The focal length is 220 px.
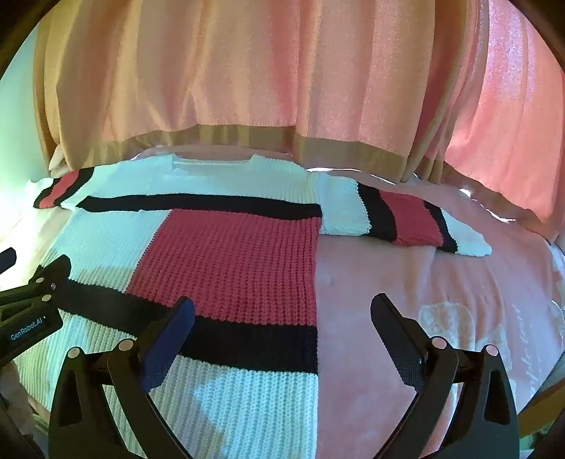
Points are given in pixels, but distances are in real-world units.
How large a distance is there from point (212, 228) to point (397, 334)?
0.861 feet

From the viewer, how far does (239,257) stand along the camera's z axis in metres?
0.258

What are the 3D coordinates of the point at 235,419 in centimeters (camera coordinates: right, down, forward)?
(-3.5, 14.8, 12.8)

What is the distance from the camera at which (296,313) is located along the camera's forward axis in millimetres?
208

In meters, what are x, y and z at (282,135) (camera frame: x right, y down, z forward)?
(0.008, -0.231, 0.471)

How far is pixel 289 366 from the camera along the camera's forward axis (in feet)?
0.549

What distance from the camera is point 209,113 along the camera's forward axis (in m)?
0.424

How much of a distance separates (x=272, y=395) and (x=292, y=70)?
1.727 feet

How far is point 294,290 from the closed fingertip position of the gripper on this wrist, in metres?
0.104

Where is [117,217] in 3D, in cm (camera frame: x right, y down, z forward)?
(-26.8, -3.0, 29.1)

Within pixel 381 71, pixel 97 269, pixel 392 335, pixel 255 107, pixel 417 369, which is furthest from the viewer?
pixel 255 107

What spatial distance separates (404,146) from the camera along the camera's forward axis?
40.1cm

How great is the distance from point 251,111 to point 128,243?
1.203 ft

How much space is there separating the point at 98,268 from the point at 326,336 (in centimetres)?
29.3

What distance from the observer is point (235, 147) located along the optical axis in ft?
1.619

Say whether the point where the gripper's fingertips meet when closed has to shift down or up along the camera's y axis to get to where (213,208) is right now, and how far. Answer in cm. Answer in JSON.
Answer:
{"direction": "up", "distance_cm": 7.8}

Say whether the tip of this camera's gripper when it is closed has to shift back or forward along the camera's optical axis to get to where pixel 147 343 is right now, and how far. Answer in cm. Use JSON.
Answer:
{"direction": "back", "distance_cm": 6.1}

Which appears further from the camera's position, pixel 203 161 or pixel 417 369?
pixel 203 161

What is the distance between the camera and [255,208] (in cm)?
33.3

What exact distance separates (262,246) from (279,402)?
0.182 m

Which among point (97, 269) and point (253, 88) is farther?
point (253, 88)

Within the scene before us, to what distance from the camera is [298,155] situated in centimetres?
45.2

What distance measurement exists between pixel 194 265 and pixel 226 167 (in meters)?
0.254

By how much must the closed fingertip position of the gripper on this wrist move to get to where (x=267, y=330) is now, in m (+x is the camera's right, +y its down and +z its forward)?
(-0.012, 0.053, 0.065)

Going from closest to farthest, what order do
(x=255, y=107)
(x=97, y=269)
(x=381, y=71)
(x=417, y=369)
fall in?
1. (x=417, y=369)
2. (x=97, y=269)
3. (x=381, y=71)
4. (x=255, y=107)

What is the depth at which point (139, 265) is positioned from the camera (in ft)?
0.759

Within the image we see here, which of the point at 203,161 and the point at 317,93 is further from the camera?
the point at 203,161
